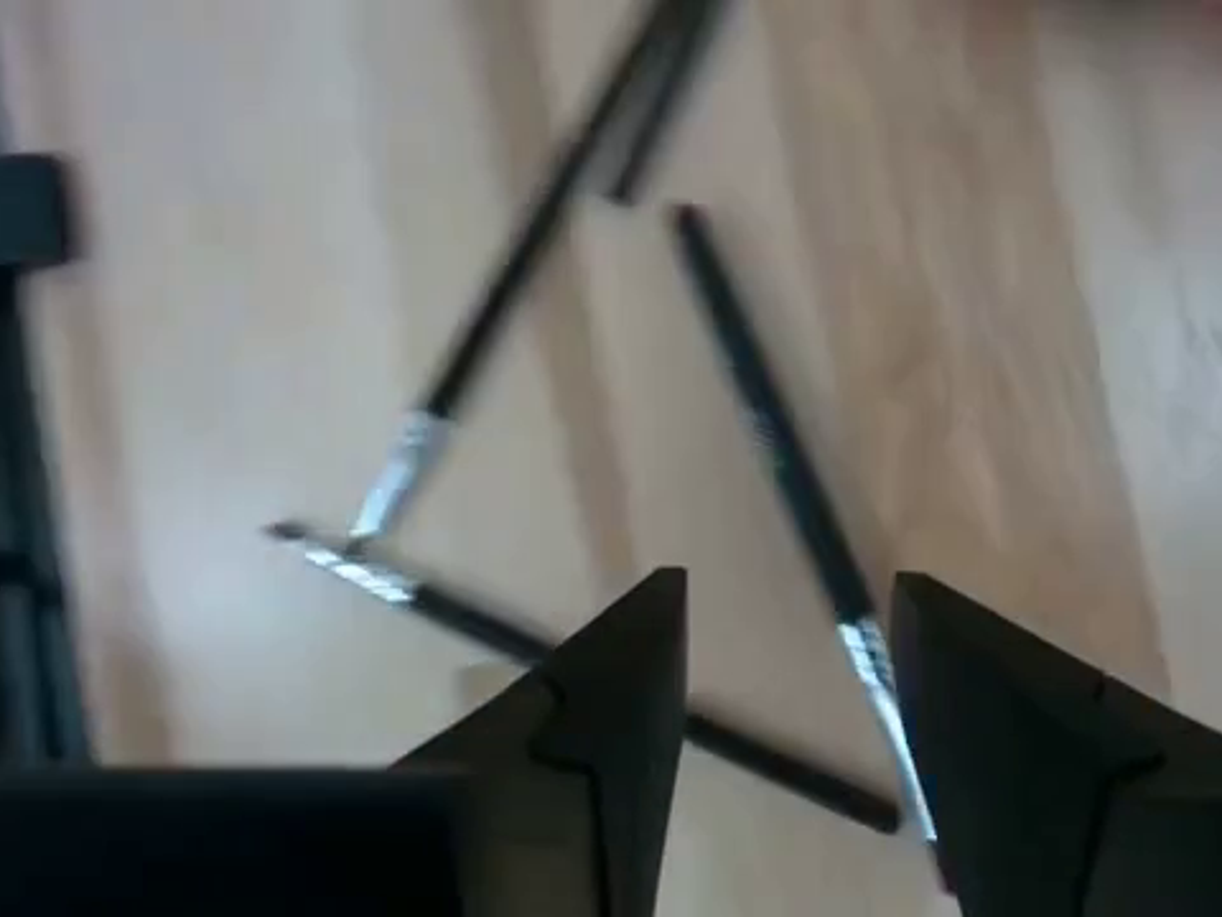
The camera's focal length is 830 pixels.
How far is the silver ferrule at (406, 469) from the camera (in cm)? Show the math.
Actual size ≈ 3.0 cm
Edge pixels: (370, 540), (433, 418)
Apparent size = √((433 − 370)² + (540 − 418)²) = 137 px
Depth = focal length × actual size / apparent size = 830 × 3.0 / 137 = 18.2 cm
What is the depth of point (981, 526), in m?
0.15
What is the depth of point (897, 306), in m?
0.15
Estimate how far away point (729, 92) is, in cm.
15.8
